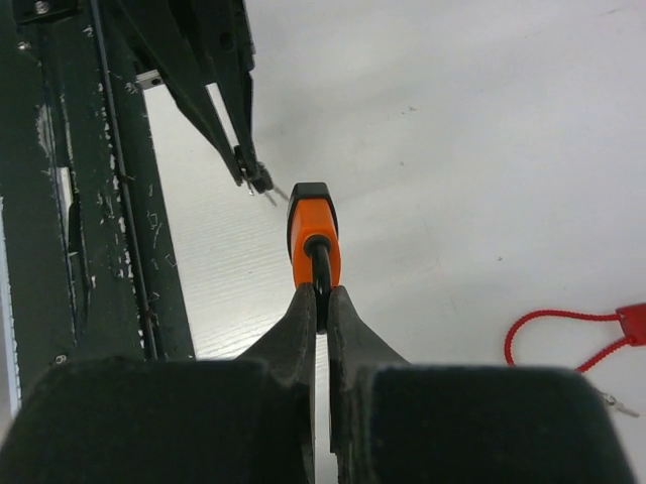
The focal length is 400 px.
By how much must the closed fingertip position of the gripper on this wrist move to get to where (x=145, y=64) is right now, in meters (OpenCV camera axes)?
(-0.111, -0.132, 0.092)

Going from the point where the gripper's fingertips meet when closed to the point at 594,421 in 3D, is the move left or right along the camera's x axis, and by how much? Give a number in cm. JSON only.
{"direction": "right", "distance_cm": 2.2}

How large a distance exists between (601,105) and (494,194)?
14.7 centimetres

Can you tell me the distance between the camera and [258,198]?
38.9 centimetres

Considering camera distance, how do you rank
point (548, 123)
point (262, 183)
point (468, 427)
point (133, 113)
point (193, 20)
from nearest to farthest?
point (468, 427) → point (193, 20) → point (262, 183) → point (548, 123) → point (133, 113)

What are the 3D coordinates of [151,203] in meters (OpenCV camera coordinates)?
(-0.183, -0.045, 0.411)

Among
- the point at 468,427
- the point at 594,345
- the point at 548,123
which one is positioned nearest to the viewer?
the point at 468,427

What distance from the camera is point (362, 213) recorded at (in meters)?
0.379

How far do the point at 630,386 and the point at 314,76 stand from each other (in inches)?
16.24

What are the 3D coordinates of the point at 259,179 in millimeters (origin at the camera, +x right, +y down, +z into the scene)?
(-44, -44, 263)

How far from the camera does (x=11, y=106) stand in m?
0.422

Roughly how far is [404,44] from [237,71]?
0.266m

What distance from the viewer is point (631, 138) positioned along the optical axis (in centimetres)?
38.1

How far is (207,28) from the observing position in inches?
7.95

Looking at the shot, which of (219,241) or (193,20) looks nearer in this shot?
(193,20)

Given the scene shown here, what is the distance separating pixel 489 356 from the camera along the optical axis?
34.4 centimetres

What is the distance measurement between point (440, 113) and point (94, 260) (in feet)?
1.224

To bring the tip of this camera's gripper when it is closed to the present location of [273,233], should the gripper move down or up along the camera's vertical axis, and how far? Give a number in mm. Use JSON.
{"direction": "up", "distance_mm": 31}

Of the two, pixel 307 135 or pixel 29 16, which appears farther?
pixel 29 16

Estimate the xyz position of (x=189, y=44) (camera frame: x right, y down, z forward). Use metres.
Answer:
(-0.071, -0.105, 0.204)

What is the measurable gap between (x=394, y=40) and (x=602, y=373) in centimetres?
37.8

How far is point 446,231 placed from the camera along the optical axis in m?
0.371

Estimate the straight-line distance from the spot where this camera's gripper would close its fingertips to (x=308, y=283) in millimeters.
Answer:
9

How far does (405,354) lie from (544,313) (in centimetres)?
12.9

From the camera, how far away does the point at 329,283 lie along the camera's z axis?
0.471 feet

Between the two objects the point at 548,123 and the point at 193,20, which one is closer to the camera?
the point at 193,20

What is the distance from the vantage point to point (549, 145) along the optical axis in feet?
1.260
